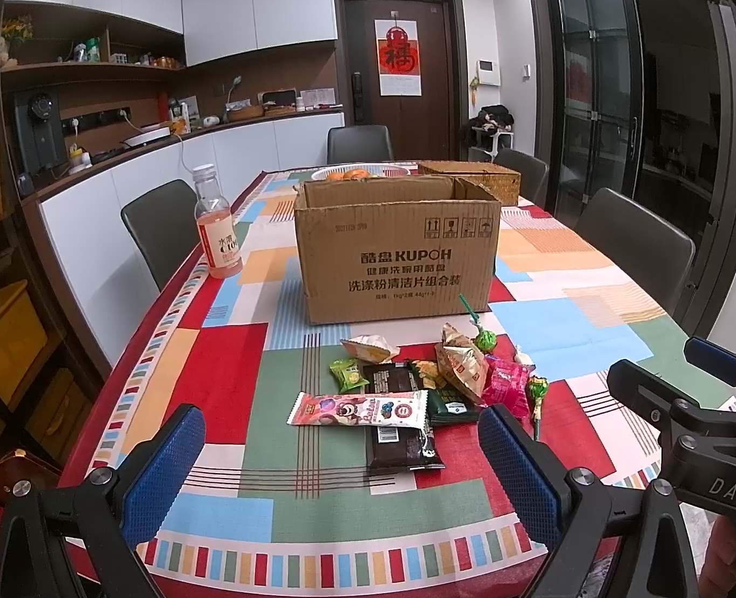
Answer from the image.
Input: How far into the scene is the pink strawberry bar, counting from the camera?
Output: The pink strawberry bar sits about 28.1 cm away.
Input: How far are the point at 372,474 and the point at 235,586 from each other?
Output: ~14.6 cm
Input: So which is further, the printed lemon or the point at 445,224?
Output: I can't tell, because I don't see any printed lemon.
Input: how far the point at 395,433 from the open cardboard box seen at 397,253
Output: 19.2 cm or so.
